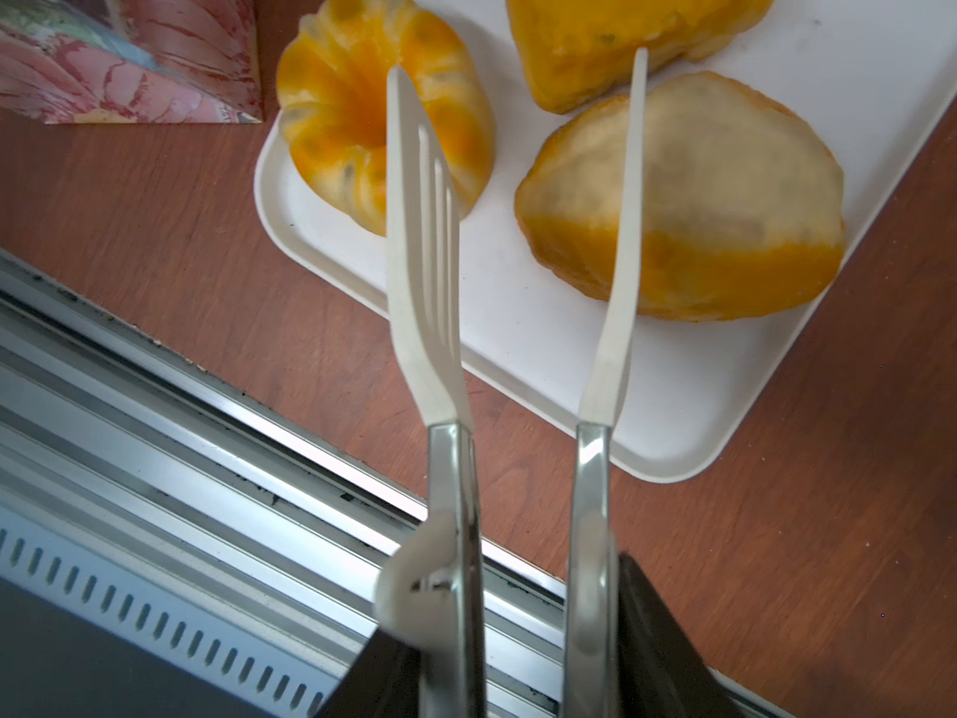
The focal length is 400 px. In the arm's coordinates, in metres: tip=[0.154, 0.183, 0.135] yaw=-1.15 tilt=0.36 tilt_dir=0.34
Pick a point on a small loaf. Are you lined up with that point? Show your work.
Small loaf: pixel (596, 43)
Where the gripper would land: (525, 424)
Offset right in the image ~ 0.026 m
Offset up in the image ~ 0.154 m
Image right, in the arm's axes = (cos(yaw), sin(yaw)) = (cos(-1.15), sin(-1.15)) = (0.408, -0.913)
Image up, in the arm's axes = (-sin(yaw), cos(yaw)) = (0.913, 0.408)
Move = offset right * image right + offset up * image up = 0.026 * (0.408, -0.913) + 0.154 * (0.913, 0.408) = (0.151, 0.039) m
New position = tip + move = (0.154, 0.183) + (0.151, 0.039) = (0.305, 0.222) m
Length of the move = sqrt(0.151**2 + 0.039**2) = 0.156 m
Lined up (within 0.02 m)? 0.156 >= 0.02, so no
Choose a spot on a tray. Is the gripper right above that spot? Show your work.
Tray: pixel (536, 324)
Where the gripper would land: (525, 424)
Offset right in the image ~ 0.005 m
Offset up in the image ~ 0.051 m
Image right, in the arm's axes = (cos(yaw), sin(yaw)) = (cos(-1.15), sin(-1.15)) = (0.408, -0.913)
Image up, in the arm's axes = (-sin(yaw), cos(yaw)) = (0.913, 0.408)
Move = offset right * image right + offset up * image up = 0.005 * (0.408, -0.913) + 0.051 * (0.913, 0.408) = (0.049, 0.016) m
New position = tip + move = (0.154, 0.183) + (0.049, 0.016) = (0.203, 0.199) m
Length of the move = sqrt(0.049**2 + 0.016**2) = 0.052 m
Lined up (within 0.02 m)? 0.052 >= 0.02, so no
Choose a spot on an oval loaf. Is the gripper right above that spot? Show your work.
Oval loaf: pixel (733, 204)
Where the gripper would land: (525, 424)
Offset right in the image ~ 0.074 m
Offset up in the image ~ 0.095 m
Image right, in the arm's axes = (cos(yaw), sin(yaw)) = (cos(-1.15), sin(-1.15)) = (0.408, -0.913)
Image up, in the arm's axes = (-sin(yaw), cos(yaw)) = (0.913, 0.408)
Move = offset right * image right + offset up * image up = 0.074 * (0.408, -0.913) + 0.095 * (0.913, 0.408) = (0.117, -0.029) m
New position = tip + move = (0.154, 0.183) + (0.117, -0.029) = (0.271, 0.154) m
Length of the move = sqrt(0.117**2 + (-0.029)**2) = 0.121 m
Lined up (within 0.02 m)? 0.121 >= 0.02, so no
